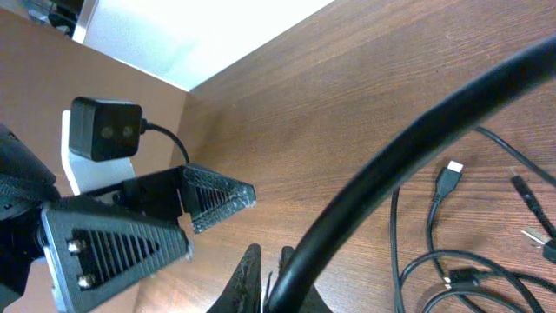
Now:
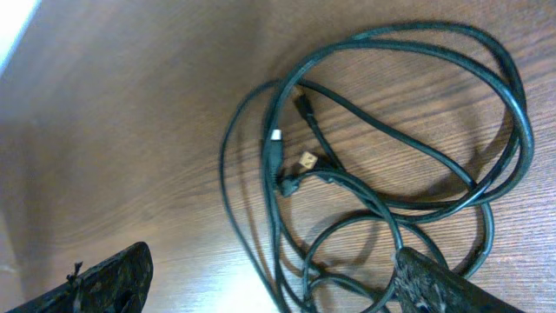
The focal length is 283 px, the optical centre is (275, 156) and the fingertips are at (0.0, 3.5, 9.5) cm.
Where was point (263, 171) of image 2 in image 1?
[435, 193]
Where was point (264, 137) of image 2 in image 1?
[445, 166]
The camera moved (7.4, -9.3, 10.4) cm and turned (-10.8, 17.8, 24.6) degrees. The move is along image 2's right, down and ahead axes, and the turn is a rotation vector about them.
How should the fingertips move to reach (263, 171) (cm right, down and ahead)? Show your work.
Same point in image 1: (435, 193)
Lens distortion: small
With the camera's turn undone = (435, 193) rotated by (10.8, -17.8, -24.6) degrees = (327, 94)
Shift in y = 94 − 171 = -77 px
Pixels from centre = 94 − 156 = -62 px
Depth = (focal length × move down − pixels from centre × move ahead) ÷ shift = (283 × (-9.3) − (-62) × 10.4) ÷ (-77) = (-2631.9 − (-644.8)) ÷ (-77) = -1987.1 ÷ (-77) = 25.8 cm
Right of the camera = (x − centre x) × depth ÷ focal length = (263 − 275) × 25.8 ÷ 283 = -1.1 cm
Down from the camera = (y − centre y) × depth ÷ focal length = (171 − 156) × 25.8 ÷ 283 = 1.4 cm
Offset = (right, down, depth) − fingertips = (-1.1, 1.4, 25.8) − (0.0, 3.5, 9.5) = (-1.1, -2.1, 16.3) cm
If I closed now, would that point be between the fingertips? no
